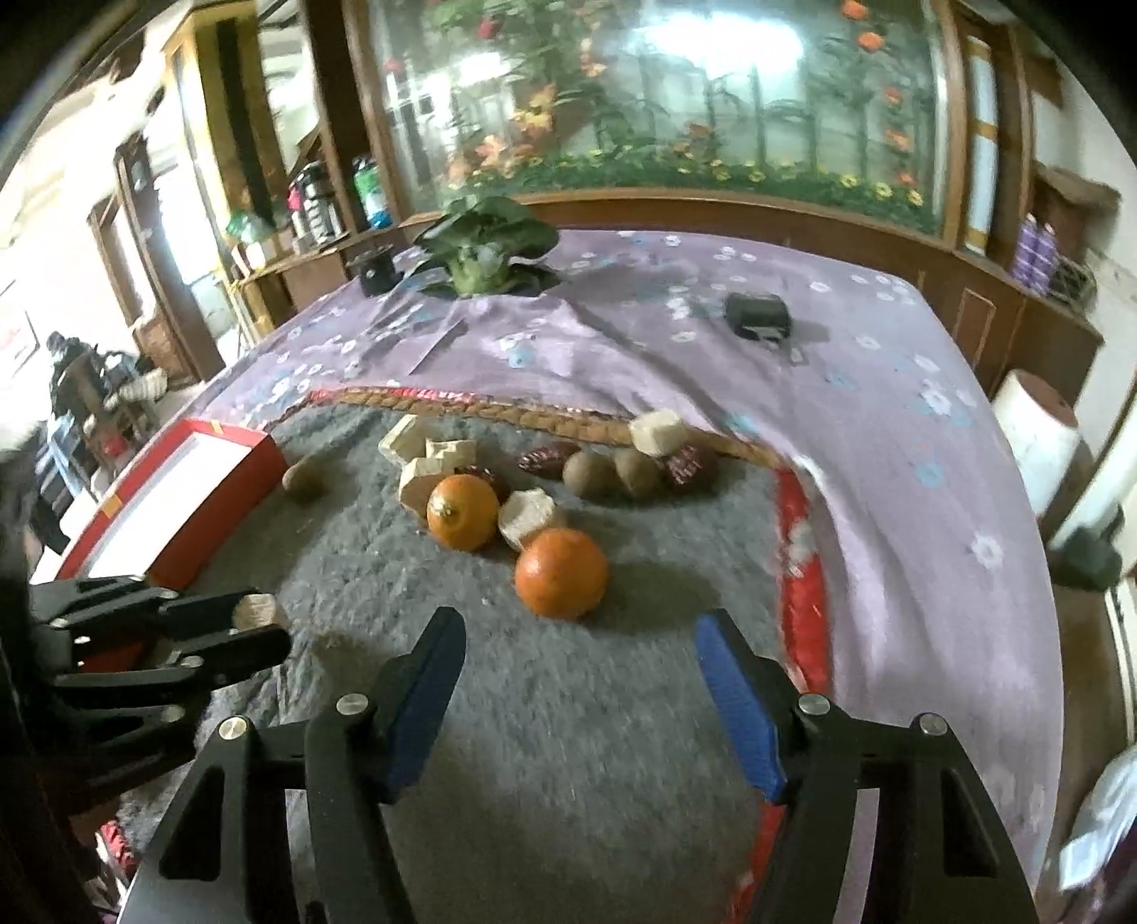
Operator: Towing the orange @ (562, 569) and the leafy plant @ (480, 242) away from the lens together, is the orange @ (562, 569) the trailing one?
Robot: Yes
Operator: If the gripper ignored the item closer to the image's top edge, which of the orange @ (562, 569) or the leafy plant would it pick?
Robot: The orange
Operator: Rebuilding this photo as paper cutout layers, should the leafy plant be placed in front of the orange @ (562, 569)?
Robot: No
